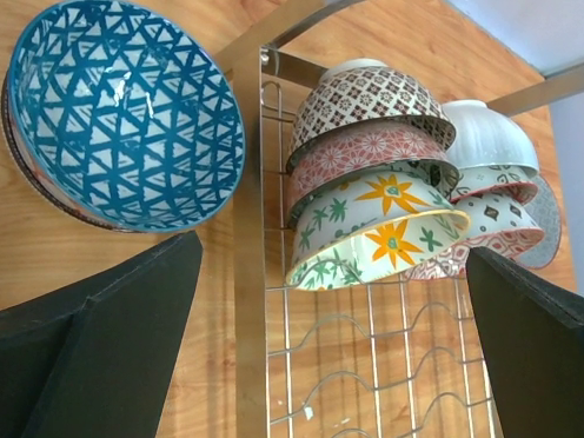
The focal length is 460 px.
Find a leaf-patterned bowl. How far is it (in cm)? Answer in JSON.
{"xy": [383, 223], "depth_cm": 24.1}
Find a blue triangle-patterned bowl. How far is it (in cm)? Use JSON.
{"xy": [127, 114], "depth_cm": 26.1}
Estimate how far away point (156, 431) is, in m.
0.118
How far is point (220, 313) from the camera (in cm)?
31.0
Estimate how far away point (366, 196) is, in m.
0.258
